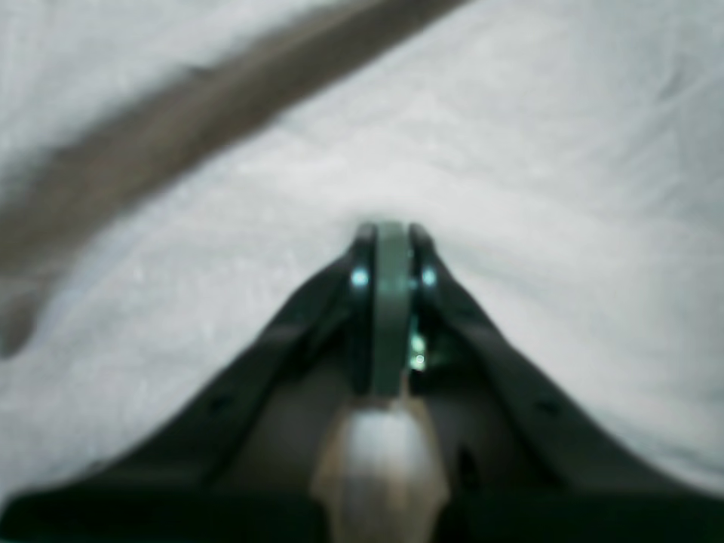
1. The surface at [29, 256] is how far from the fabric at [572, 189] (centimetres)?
They're about 15.5 centimetres apart.
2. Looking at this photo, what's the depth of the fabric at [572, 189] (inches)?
It's roughly 4.7 inches from the lens.
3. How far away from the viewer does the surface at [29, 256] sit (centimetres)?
Its depth is about 11.6 centimetres.
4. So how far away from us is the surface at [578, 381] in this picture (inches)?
About 4.7 inches from the camera.
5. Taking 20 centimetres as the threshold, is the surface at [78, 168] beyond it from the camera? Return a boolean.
False
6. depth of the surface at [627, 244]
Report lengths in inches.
4.6 inches, roughly.
